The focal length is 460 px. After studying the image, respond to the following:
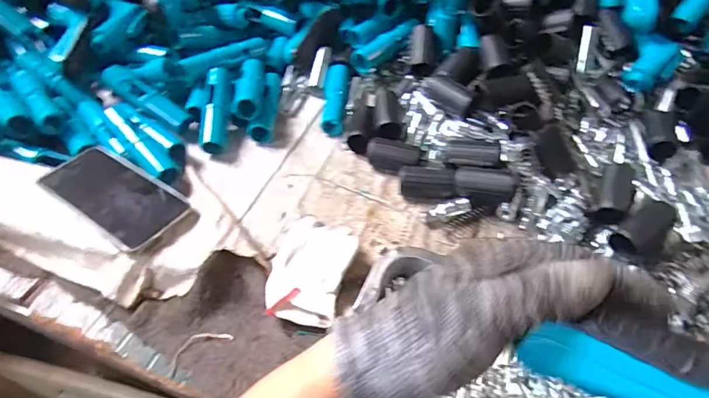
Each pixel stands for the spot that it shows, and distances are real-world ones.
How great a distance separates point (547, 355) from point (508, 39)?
1.630ft

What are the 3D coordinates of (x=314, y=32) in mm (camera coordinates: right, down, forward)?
(-59, -244, 681)

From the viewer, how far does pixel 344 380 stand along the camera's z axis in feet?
0.64

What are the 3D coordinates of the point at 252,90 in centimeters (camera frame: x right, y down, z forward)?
(-12.8, -13.7, 58.4)

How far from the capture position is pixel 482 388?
1.261ft

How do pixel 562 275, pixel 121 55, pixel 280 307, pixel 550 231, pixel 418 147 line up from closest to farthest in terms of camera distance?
pixel 562 275 → pixel 280 307 → pixel 550 231 → pixel 418 147 → pixel 121 55

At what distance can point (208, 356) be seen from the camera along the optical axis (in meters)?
0.41

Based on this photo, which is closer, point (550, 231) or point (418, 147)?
point (550, 231)

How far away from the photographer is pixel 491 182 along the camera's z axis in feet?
1.62

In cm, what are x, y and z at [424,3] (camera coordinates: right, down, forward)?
(10.3, -28.6, 67.8)

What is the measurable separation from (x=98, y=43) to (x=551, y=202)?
1.960ft

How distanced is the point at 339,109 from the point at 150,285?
32.0 cm

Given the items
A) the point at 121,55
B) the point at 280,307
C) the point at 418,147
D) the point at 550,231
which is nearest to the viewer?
the point at 280,307

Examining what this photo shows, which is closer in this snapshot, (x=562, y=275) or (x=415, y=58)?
(x=562, y=275)

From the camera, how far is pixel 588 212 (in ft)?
1.60

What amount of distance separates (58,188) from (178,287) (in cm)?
17.1

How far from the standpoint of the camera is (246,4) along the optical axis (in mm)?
682

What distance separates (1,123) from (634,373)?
63.8cm

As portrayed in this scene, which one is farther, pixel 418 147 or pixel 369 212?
pixel 418 147

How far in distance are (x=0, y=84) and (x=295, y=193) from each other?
1.315 feet

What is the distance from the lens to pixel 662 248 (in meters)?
0.47

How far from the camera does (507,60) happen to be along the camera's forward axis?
57.5 cm

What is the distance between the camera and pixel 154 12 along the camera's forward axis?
62.6cm
